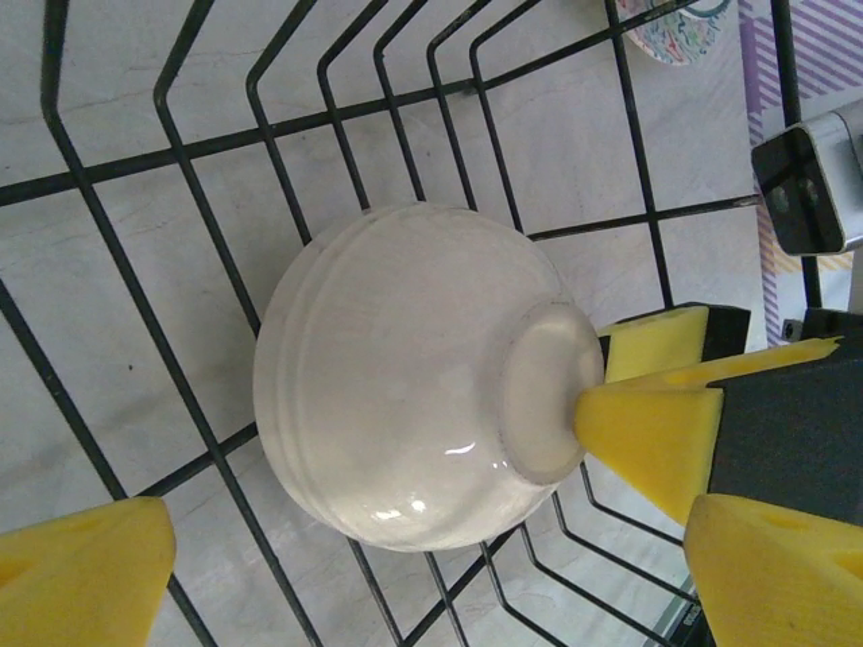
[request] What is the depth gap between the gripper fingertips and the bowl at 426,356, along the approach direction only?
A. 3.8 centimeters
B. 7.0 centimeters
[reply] A.
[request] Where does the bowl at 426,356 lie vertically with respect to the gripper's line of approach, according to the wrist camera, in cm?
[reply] up 1.3 centimeters
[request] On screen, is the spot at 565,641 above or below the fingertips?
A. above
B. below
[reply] B.
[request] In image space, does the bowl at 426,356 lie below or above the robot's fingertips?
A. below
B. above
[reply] B.
